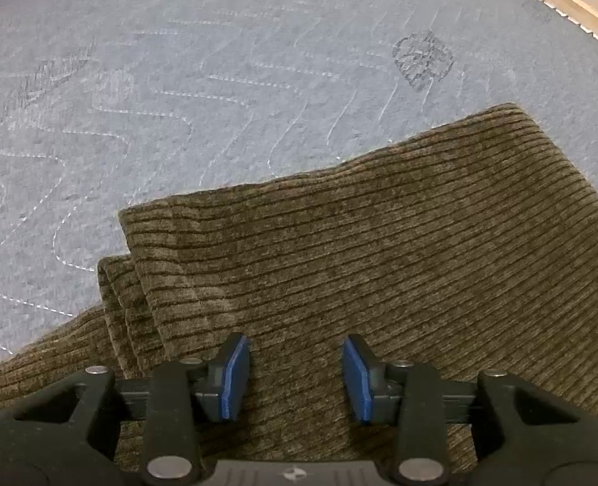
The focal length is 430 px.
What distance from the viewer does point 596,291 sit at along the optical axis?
0.641 feet

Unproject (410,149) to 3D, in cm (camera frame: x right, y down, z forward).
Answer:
(5.9, -5.0, 22.0)

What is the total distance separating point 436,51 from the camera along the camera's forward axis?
0.44 metres

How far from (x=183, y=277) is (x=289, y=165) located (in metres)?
0.17

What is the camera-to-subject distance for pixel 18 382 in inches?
6.14

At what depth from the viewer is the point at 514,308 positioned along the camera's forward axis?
183 mm

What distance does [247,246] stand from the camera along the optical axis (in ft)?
0.56

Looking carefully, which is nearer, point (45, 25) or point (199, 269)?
point (199, 269)

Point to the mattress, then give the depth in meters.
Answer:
(253, 29), 0.433 meters

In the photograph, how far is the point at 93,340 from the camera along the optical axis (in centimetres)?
16.6

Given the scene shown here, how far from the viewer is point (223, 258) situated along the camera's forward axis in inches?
6.58

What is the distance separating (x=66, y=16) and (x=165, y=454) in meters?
0.58

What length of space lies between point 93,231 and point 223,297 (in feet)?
0.48

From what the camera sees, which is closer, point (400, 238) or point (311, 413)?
point (311, 413)

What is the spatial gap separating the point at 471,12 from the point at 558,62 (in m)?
0.16

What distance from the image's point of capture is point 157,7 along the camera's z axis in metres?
0.46

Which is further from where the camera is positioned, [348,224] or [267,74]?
[267,74]

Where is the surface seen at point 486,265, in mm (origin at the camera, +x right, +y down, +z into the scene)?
(90, 11, 192)

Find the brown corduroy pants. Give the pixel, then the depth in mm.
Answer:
(396, 258), 187 mm
